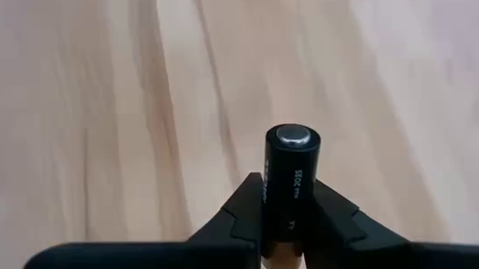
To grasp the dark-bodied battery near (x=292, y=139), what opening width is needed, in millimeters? Approximately 14 mm.
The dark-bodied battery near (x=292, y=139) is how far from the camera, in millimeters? Approximately 77 mm.
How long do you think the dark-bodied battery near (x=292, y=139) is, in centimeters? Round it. Approximately 3 cm.
